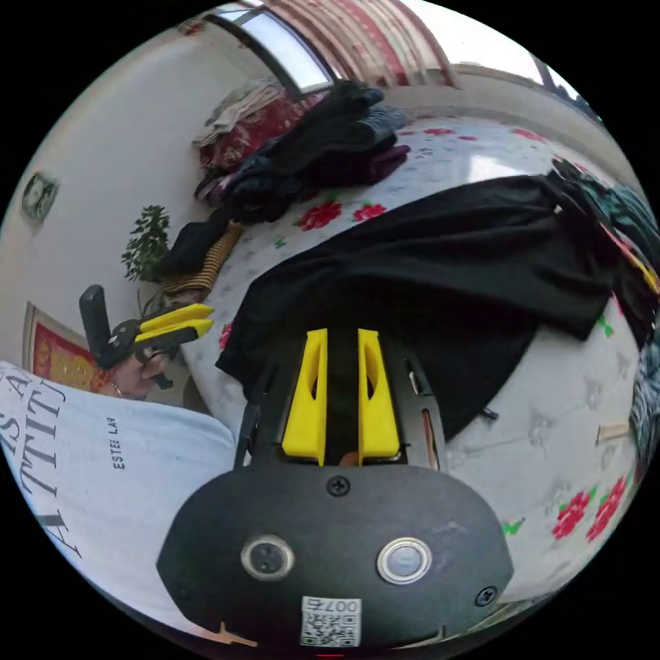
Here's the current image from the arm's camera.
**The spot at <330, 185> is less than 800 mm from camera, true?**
Yep.

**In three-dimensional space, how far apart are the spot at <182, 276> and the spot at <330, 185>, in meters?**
About 0.679 m.

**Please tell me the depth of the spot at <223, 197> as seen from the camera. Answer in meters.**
About 0.665 m.

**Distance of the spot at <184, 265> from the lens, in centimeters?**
About 60.7 cm.

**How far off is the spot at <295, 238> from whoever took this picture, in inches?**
About 21.1 in.

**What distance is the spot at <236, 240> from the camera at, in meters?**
About 0.745 m.

